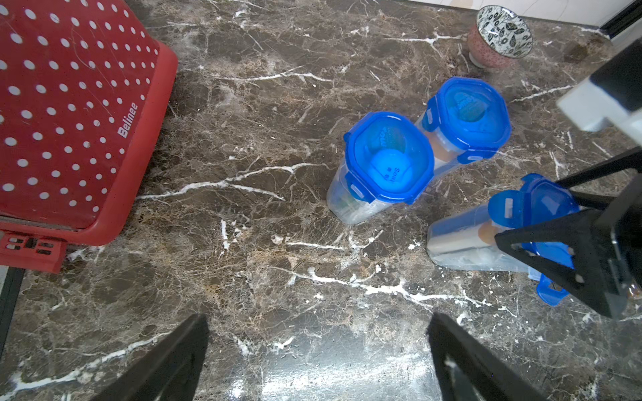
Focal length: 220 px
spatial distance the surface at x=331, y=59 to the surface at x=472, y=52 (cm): 27.7
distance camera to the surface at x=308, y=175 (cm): 34.8
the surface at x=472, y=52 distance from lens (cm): 43.4
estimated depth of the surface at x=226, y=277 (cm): 29.5
